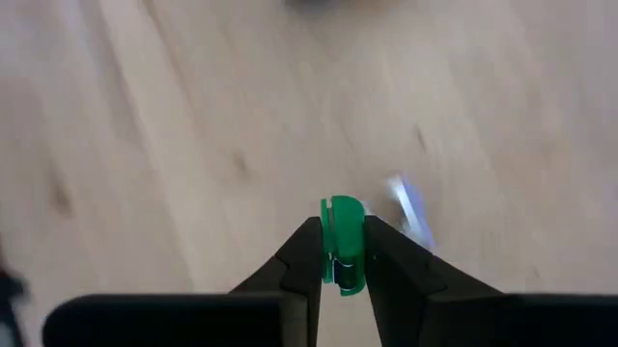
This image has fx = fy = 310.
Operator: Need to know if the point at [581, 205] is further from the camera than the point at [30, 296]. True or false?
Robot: False.
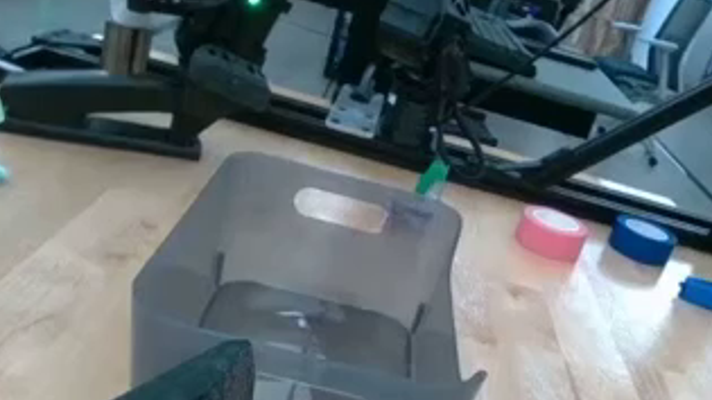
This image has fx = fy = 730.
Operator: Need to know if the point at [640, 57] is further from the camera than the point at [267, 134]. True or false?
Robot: True.
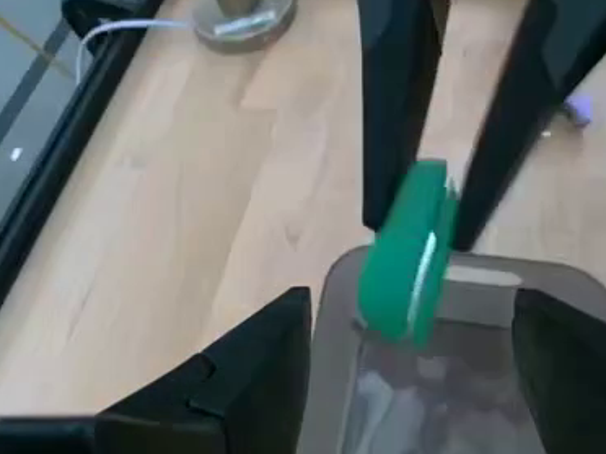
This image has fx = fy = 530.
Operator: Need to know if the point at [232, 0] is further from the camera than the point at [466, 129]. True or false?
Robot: True.
